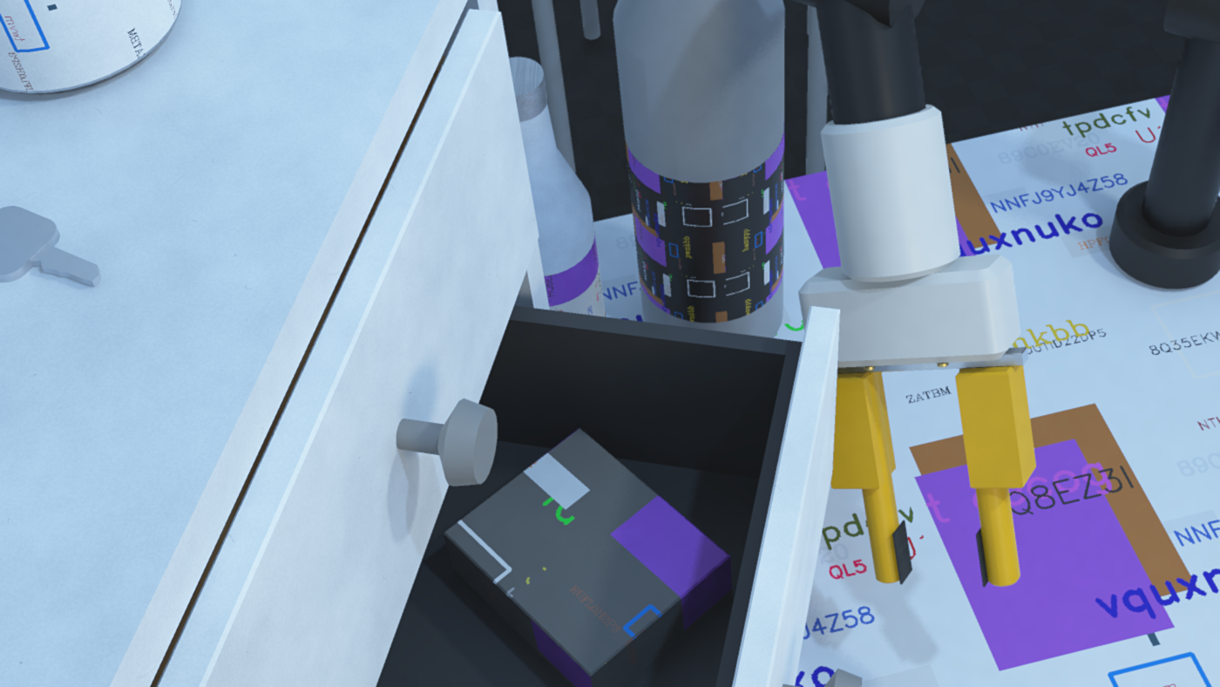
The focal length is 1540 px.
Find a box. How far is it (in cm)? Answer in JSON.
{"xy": [589, 564], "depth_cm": 63.6}
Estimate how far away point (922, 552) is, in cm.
84.1
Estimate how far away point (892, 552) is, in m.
0.726
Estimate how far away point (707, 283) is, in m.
0.880
